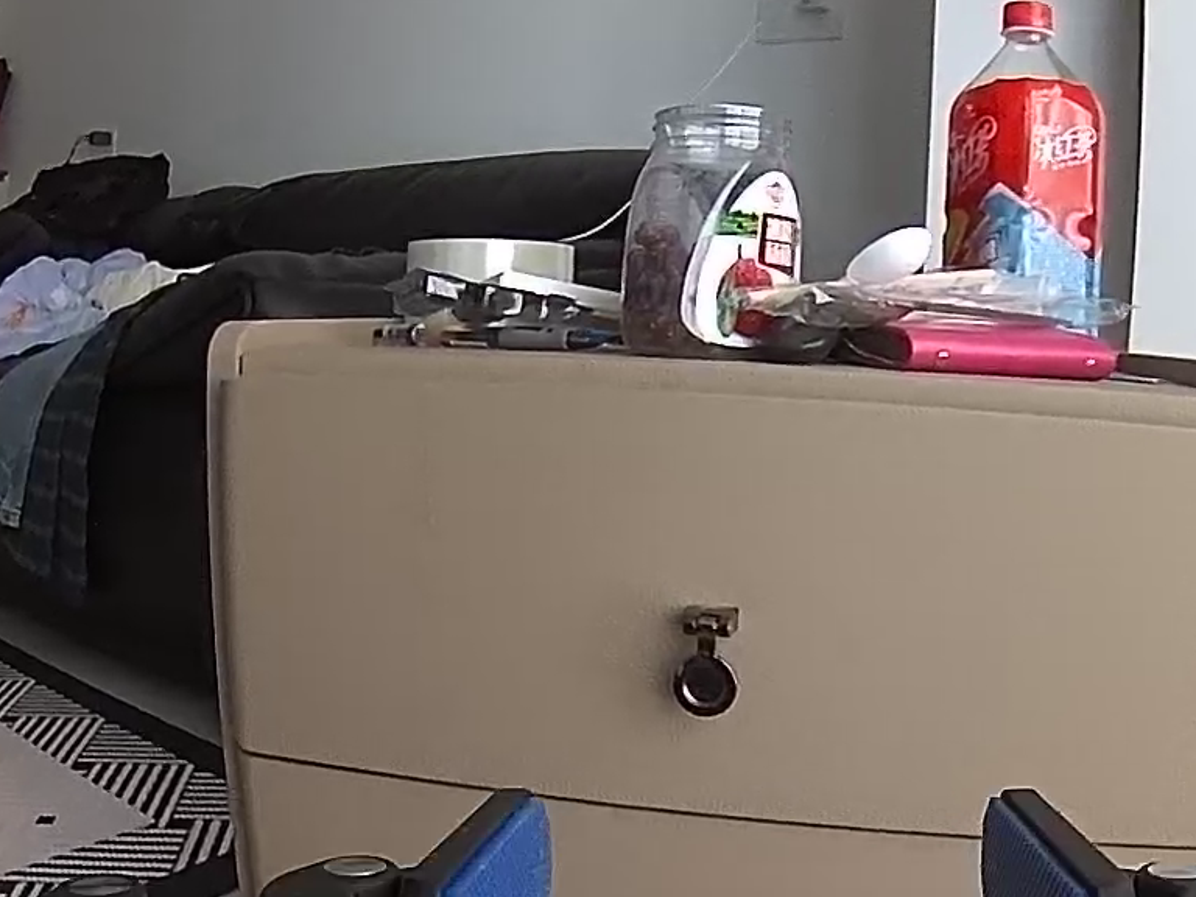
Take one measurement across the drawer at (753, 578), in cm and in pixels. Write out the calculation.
Actual size ≈ 16.5 cm
Endpoints: (740, 814), (765, 366)
Size in pixels = √((765 − 740)² + (814 − 366)²) = 449 px
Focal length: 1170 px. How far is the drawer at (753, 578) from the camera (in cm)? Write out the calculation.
Distance from the camera = focal length × actual size ÷ size in pixels = 1170 × 16.5 ÷ 449 = 43.0 cm
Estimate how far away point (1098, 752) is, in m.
0.408
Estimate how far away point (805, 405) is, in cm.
40.1
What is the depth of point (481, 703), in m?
0.434
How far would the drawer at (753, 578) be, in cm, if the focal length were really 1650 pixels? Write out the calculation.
Distance from the camera = focal length × actual size ÷ size in pixels = 1650 × 16.5 ÷ 449 = 60.6 cm
